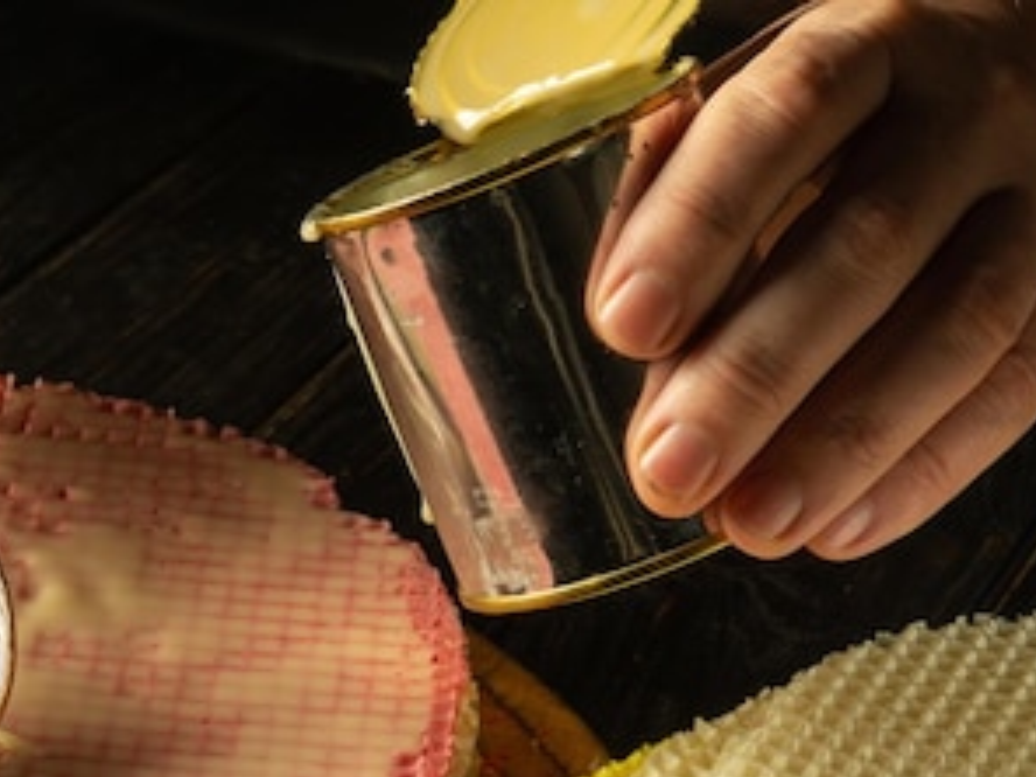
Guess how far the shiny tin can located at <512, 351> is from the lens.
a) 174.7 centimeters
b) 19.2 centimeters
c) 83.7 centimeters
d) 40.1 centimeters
c
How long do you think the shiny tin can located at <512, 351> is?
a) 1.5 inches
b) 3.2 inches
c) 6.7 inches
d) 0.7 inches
b
